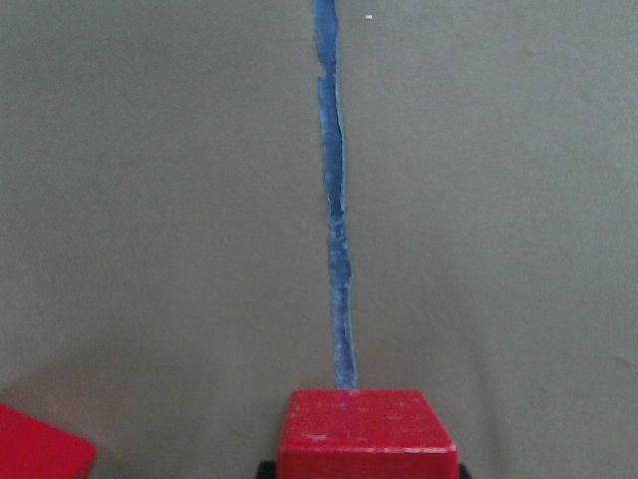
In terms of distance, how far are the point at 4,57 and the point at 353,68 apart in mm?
142

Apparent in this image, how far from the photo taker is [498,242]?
0.181 m

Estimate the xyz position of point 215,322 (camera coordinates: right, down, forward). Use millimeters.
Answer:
(-41, 33, 180)

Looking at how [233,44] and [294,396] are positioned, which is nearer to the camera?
[294,396]

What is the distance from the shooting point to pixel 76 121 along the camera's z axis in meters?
0.184

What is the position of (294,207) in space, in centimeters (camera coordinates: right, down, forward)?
(-1.0, -1.2, 18.2)

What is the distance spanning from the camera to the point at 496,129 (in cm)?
18.3

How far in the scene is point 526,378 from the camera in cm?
17.8

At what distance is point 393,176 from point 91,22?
137mm

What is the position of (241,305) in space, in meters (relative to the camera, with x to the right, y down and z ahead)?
(-0.031, 0.026, 0.180)

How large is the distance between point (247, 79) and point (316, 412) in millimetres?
128

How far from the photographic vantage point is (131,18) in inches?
7.34

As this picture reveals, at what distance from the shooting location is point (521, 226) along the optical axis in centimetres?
18.1

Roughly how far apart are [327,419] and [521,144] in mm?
128

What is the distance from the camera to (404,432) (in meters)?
0.134

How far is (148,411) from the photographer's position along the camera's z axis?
17.8cm

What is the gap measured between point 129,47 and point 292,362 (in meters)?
0.142

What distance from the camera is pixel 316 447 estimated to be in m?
0.122

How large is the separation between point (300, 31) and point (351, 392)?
143 mm
